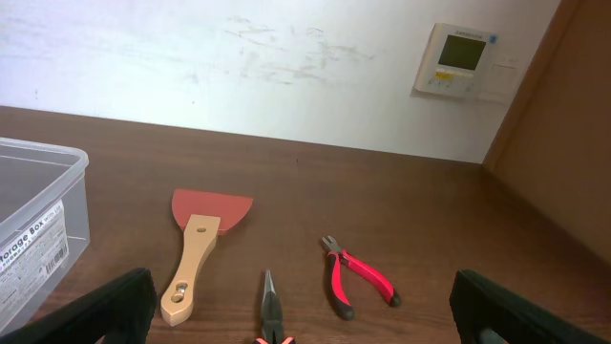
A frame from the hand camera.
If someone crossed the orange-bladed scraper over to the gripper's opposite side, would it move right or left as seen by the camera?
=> right
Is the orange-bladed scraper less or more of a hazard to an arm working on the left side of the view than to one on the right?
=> more
